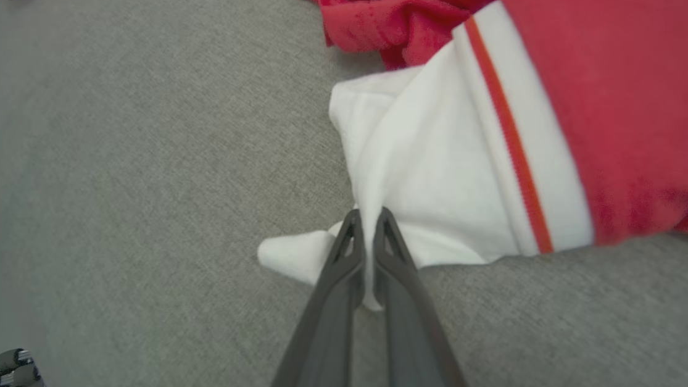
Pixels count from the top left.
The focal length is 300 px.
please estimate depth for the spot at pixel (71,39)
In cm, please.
21 cm

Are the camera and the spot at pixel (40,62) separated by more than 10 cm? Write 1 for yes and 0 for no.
1

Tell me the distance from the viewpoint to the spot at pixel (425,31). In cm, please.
11 cm

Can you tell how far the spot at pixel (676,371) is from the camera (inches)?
3 in

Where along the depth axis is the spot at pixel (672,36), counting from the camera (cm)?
7 cm

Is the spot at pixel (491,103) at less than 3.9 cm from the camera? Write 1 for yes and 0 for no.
0

